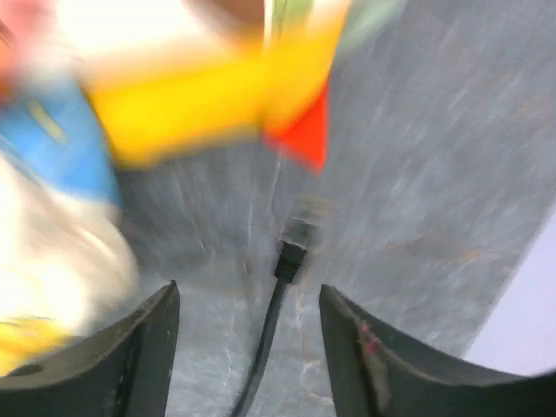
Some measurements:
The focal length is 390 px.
<question>Sideways, where's the small black plug at (x=288, y=262) compared to the fingertips?</question>
<answer>right: 1.9 cm</answer>
<question>Looking down the gripper's axis, how far ahead of the tips is the small black plug at (x=288, y=262)?</question>
<answer>3.9 cm</answer>
